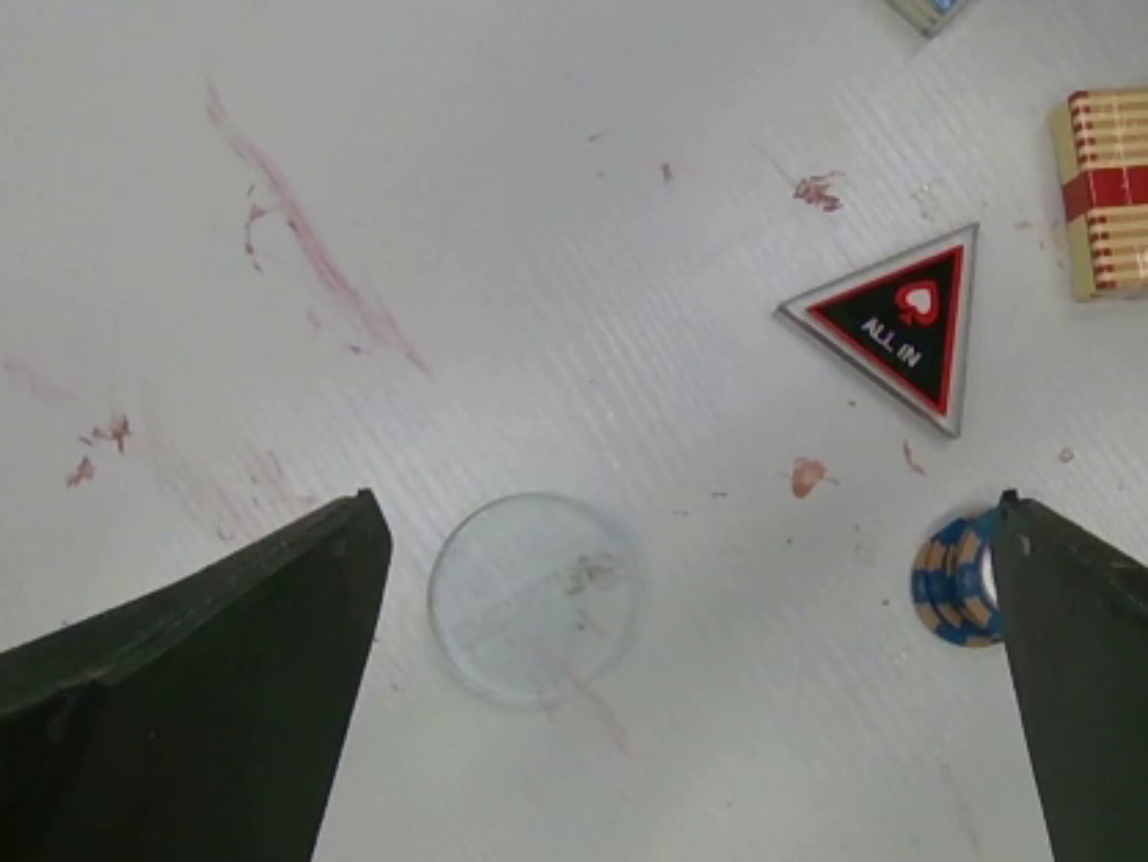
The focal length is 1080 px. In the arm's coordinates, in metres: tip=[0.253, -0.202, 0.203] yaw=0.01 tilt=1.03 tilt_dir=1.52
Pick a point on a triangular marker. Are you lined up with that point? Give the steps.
Triangular marker: pixel (893, 320)
Spot straight below the gripper: (645, 540)
Offset right in the picture: about 0.078 m
Offset up in the picture: about 0.069 m
Picture right, in the arm's axes = (cos(yaw), sin(yaw)) = (cos(0.01), sin(0.01)) = (1.000, 0.010)
Picture up, in the arm's axes = (-sin(yaw), cos(yaw)) = (-0.010, 1.000)
Move = offset right * picture right + offset up * picture up = 0.078 * (1.000, 0.010) + 0.069 * (-0.010, 1.000) = (0.077, 0.070) m
New position = tip + move = (0.253, -0.202) + (0.077, 0.070) = (0.330, -0.132) m
Distance to move = sqrt(0.077^2 + 0.070^2) = 0.104 m
Lined up (within 0.02 m)? 0.104 >= 0.02, so no
